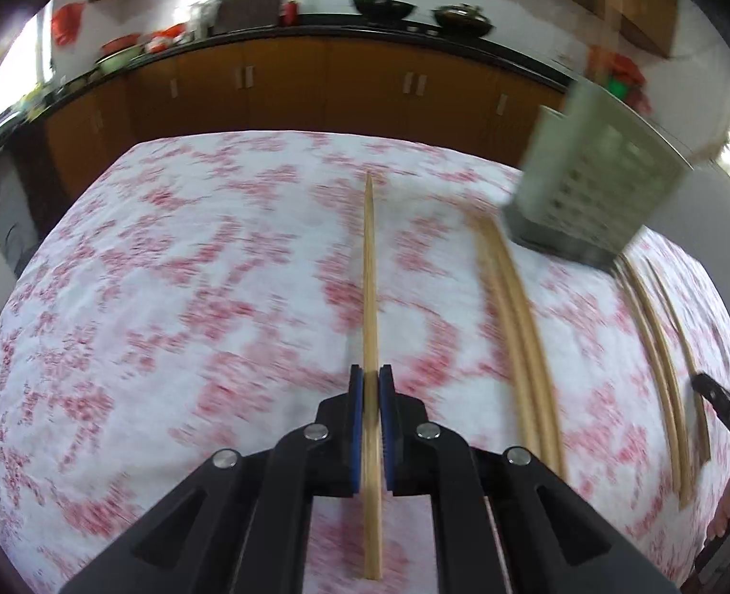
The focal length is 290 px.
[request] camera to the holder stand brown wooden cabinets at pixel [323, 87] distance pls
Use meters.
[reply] I'd estimate 1.045 meters.
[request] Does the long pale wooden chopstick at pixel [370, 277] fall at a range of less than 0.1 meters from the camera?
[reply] no
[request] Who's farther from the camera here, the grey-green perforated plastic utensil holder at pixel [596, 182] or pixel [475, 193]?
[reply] The farther one is pixel [475, 193].
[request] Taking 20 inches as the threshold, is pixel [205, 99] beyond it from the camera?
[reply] yes
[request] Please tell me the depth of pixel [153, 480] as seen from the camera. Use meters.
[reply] The depth is 0.084 meters.
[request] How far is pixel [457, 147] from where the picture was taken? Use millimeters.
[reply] Around 1240 millimeters.
